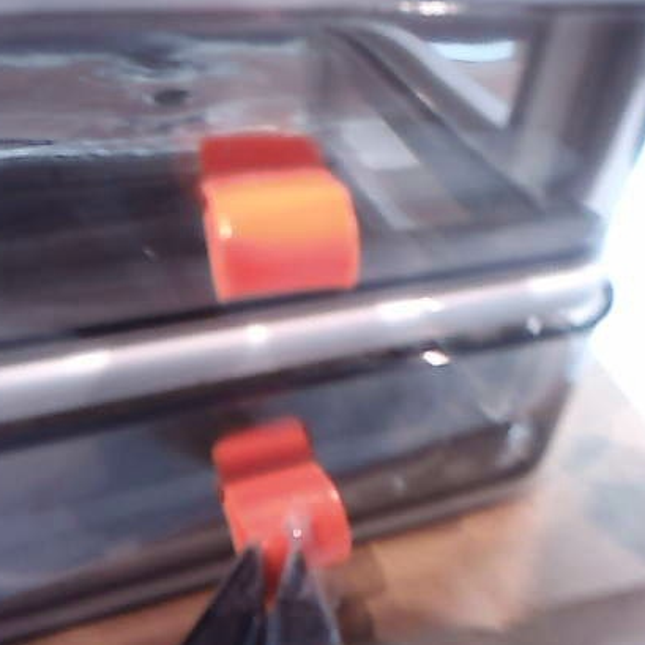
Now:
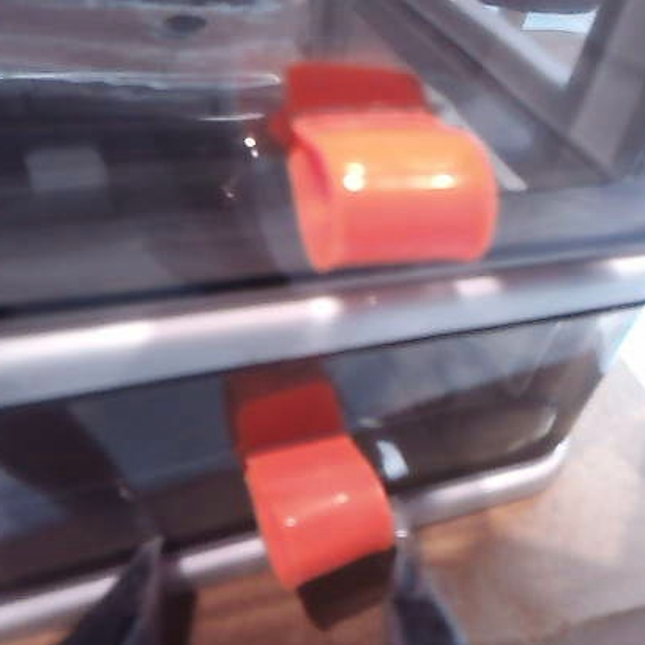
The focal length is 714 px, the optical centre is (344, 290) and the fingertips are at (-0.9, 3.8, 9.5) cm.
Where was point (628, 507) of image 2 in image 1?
[604, 509]
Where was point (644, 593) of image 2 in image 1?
[612, 582]
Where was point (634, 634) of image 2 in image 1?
[607, 622]
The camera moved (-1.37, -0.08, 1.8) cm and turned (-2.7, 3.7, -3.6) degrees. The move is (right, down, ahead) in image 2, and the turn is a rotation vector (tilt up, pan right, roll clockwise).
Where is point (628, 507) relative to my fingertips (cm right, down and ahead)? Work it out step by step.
Match in image 1: (604, 509)
Lens distortion: small
Corrected for the turn = (604, 509) rotated by (2.7, -3.7, 3.6) degrees = (537, 483)
Disparity in x = 537 - 628 = -91 px
Pixels from centre = 537 - 344 = 193 px
Depth = (focal length * move right - pixels from centre * move ahead) / disparity = (714 * (-1.37) - 193 * 1.8) / (-91) = (-978.18 - 347.4) / (-91) = -1325.58 / (-91) = 14.6 cm
Right of the camera = (x - centre x) * depth / focal length = (628 - 344) * 14.6 / 714 = 5.8 cm
Down from the camera = (y - centre y) * depth / focal length = (507 - 290) * 14.6 / 714 = 4.4 cm
Offset = (right, down, depth) - fingertips = (5.8, 4.4, 14.6) - (-0.9, 3.8, 9.5) = (6.7, 0.6, 5.1) cm
Would closing now pinch that exact spot? no
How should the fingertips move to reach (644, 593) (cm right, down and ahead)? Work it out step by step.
Match in image 1: (612, 582)
Lens distortion: small
Corrected for the turn = (612, 582) rotated by (2.7, -3.7, 3.6) degrees = (539, 552)
Disparity in x = 539 - 644 = -105 px
Pixels from centre = 539 - 344 = 195 px
Depth = (focal length * move right - pixels from centre * move ahead) / disparity = (714 * (-1.37) - 195 * 1.8) / (-105) = (-978.18 - 351) / (-105) = -1329.18 / (-105) = 12.7 cm
Right of the camera = (x - centre x) * depth / focal length = (644 - 344) * 12.7 / 714 = 5.3 cm
Down from the camera = (y - centre y) * depth / focal length = (593 - 290) * 12.7 / 714 = 5.4 cm
Offset = (right, down, depth) - fingertips = (5.3, 5.4, 12.7) - (-0.9, 3.8, 9.5) = (6.2, 1.6, 3.2) cm
Would closing now pinch that exact spot? no
